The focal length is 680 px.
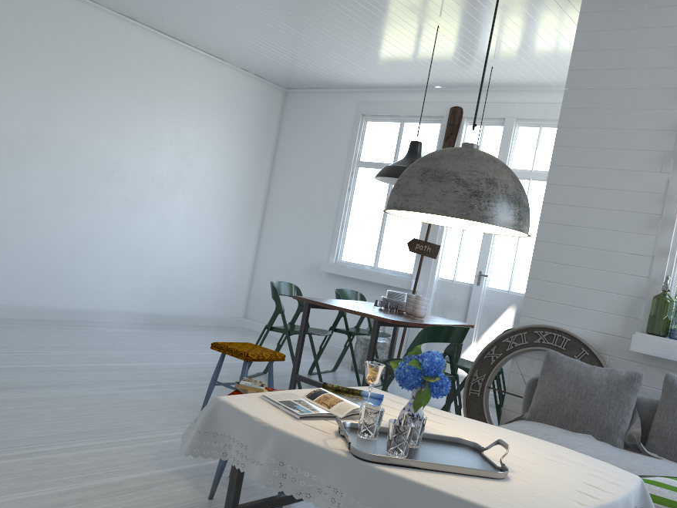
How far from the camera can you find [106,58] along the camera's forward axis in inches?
315

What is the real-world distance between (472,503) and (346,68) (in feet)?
23.9

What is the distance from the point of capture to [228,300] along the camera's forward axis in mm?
10088

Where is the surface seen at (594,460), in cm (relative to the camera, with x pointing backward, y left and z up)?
(-292, -109, -88)

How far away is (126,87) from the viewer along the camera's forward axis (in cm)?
825

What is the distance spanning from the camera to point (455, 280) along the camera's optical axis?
330 inches

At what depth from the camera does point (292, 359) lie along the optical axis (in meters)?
6.42

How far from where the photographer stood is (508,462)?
2.62m

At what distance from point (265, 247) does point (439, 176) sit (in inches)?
309

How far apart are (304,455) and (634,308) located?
3296 mm

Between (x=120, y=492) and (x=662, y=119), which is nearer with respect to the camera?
(x=120, y=492)

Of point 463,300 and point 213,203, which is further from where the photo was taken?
point 213,203

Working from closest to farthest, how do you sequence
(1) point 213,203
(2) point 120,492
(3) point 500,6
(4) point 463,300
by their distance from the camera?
(2) point 120,492 → (3) point 500,6 → (4) point 463,300 → (1) point 213,203

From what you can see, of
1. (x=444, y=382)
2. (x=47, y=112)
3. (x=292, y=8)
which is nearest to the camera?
(x=444, y=382)

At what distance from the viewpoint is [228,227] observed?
9.88 m

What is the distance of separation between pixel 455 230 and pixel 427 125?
4.81 feet

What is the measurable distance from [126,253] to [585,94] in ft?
18.9

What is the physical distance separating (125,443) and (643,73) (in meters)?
4.35

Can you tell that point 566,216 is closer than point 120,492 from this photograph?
No

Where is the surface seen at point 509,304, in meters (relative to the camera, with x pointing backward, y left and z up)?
(-7.93, -1.97, -0.58)

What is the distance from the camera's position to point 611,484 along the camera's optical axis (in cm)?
261

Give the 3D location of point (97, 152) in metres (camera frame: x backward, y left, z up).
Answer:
(-8.07, 2.86, 1.21)

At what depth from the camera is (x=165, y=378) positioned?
6.02 m
